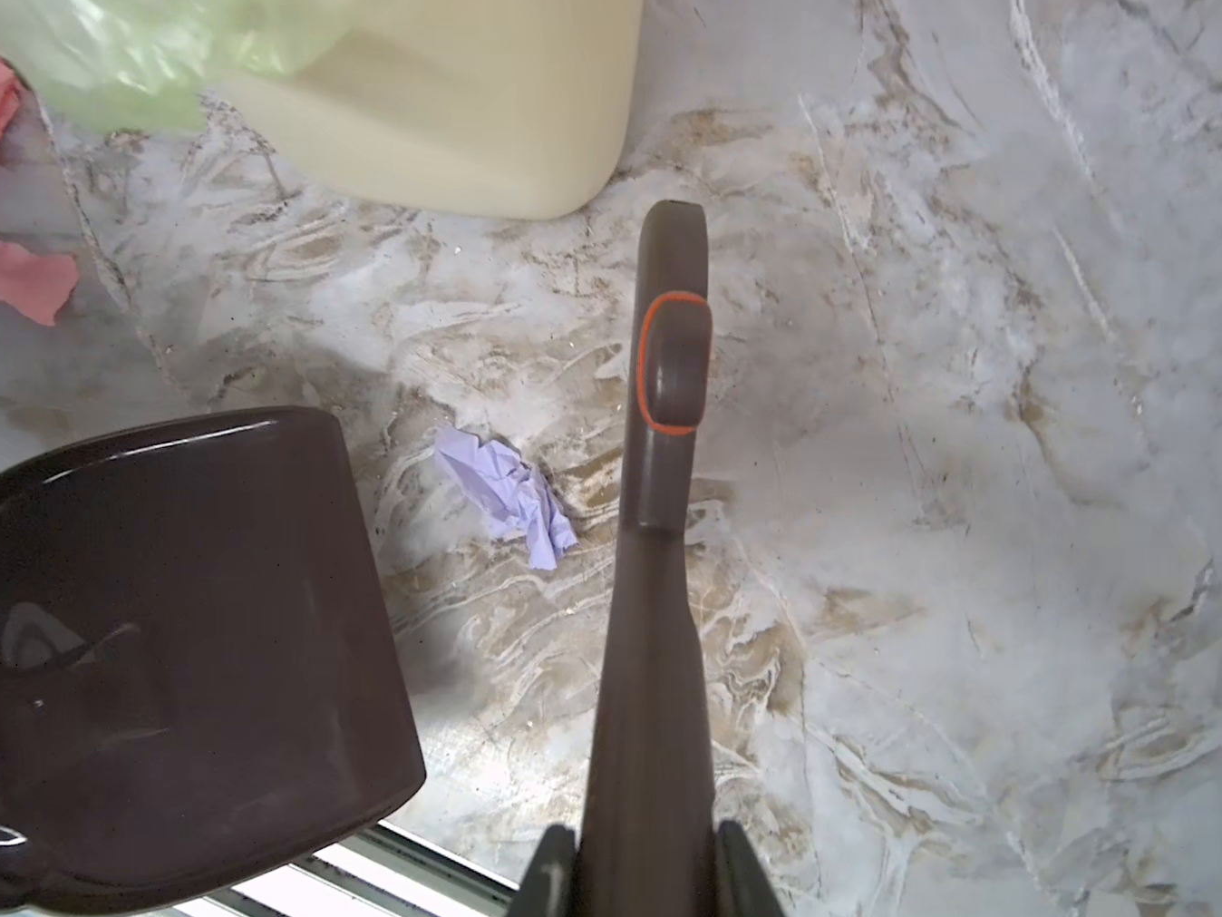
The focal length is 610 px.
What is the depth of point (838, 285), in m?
0.335
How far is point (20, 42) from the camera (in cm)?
12.2
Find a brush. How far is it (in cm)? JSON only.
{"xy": [657, 532], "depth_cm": 15.2}
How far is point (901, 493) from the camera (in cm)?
33.1
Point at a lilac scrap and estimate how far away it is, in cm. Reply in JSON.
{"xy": [512, 494], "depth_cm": 31.9}
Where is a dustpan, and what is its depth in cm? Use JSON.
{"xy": [163, 664], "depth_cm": 23.0}
